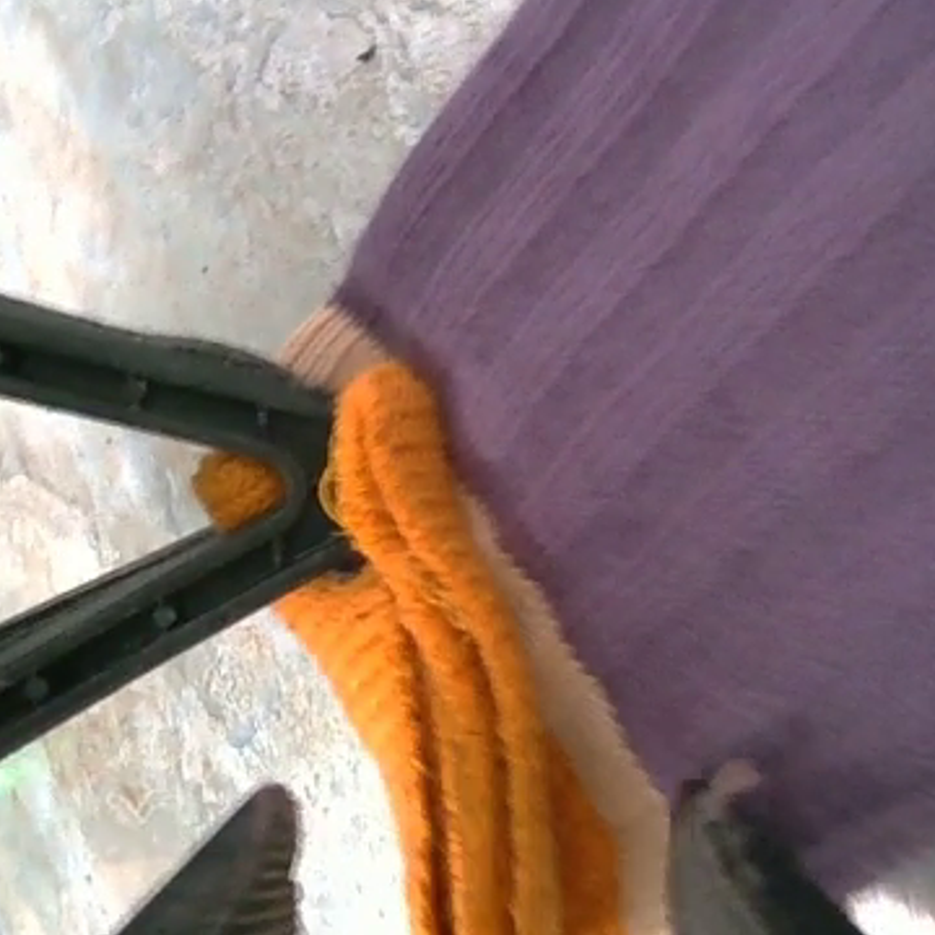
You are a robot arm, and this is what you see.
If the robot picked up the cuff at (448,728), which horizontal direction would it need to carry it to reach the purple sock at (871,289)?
Right.
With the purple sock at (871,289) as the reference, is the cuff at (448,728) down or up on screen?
Down.
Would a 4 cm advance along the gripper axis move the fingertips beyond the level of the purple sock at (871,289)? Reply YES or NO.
YES.
